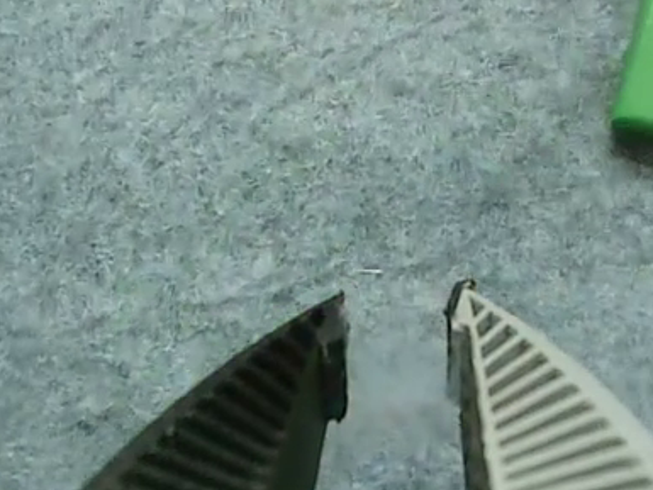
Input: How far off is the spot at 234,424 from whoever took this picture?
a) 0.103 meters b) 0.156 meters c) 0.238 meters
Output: a)
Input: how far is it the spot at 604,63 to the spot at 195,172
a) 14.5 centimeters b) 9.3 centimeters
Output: b)
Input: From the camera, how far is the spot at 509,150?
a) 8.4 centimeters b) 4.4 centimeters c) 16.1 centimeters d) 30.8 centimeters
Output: c)
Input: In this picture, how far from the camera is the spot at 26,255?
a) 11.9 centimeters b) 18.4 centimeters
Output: b)
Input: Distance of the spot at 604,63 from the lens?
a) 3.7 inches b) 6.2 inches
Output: b)
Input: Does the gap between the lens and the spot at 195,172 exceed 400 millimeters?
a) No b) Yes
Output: a)
